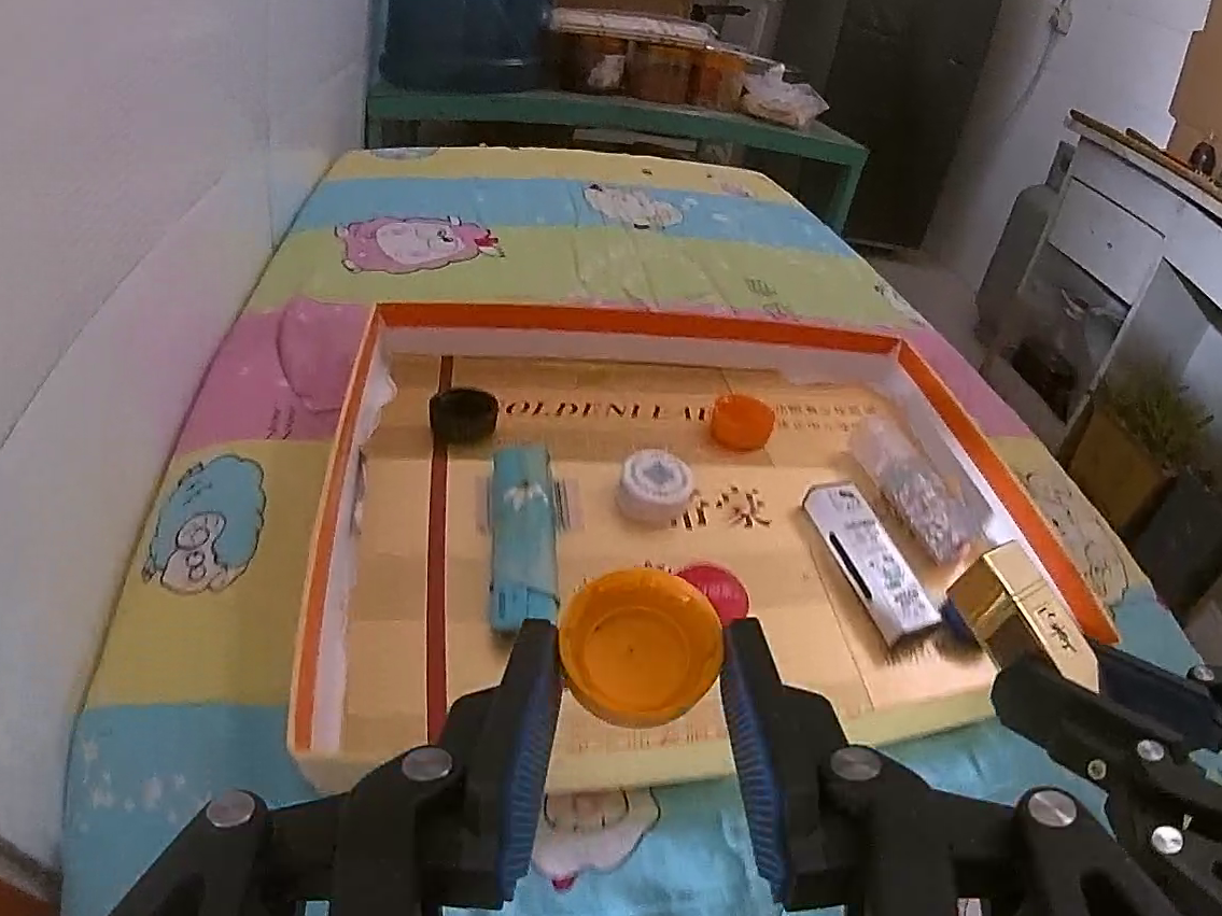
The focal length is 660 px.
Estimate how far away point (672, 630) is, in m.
0.124
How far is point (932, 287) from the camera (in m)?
2.031
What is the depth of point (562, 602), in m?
0.228
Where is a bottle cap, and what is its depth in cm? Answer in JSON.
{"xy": [642, 647], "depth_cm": 12.3}
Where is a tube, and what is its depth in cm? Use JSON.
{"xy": [520, 534], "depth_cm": 22.9}
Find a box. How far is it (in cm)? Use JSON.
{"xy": [652, 765], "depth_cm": 16.7}
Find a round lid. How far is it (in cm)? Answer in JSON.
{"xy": [655, 482], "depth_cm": 25.9}
